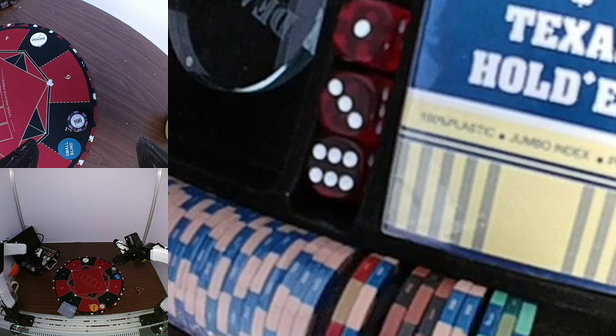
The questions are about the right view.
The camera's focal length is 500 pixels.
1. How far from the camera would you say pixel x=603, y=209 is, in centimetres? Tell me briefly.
From the lens, pixel x=603, y=209 is about 9.6 centimetres away.
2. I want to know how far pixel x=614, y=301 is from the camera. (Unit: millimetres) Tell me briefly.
The distance between the lens and pixel x=614, y=301 is 98 millimetres.
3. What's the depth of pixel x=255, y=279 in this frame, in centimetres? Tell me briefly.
The range from the camera to pixel x=255, y=279 is 10.9 centimetres.
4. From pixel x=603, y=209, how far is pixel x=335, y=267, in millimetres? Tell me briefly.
Going straight from pixel x=603, y=209 to pixel x=335, y=267 covers 60 millimetres.
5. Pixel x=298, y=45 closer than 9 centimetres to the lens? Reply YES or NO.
NO.
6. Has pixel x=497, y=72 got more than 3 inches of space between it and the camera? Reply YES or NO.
YES.
